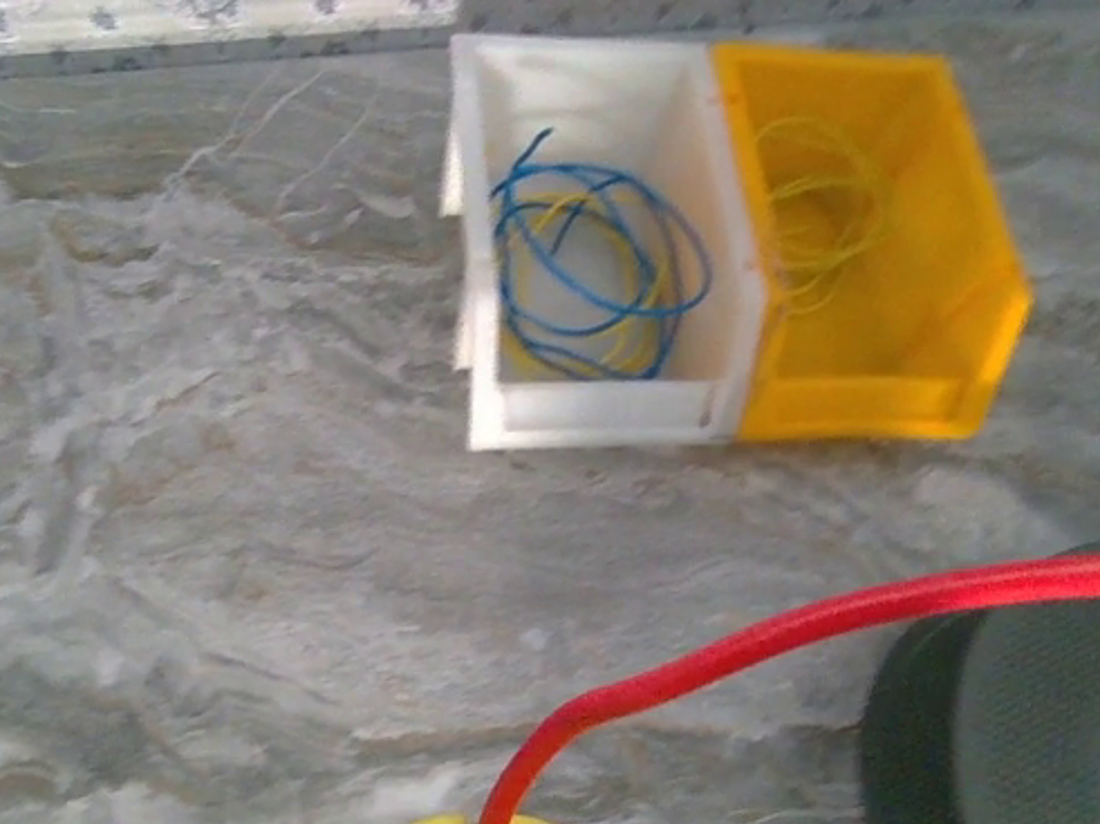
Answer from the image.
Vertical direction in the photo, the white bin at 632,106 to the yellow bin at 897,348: down.
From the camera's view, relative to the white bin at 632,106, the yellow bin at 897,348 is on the right.
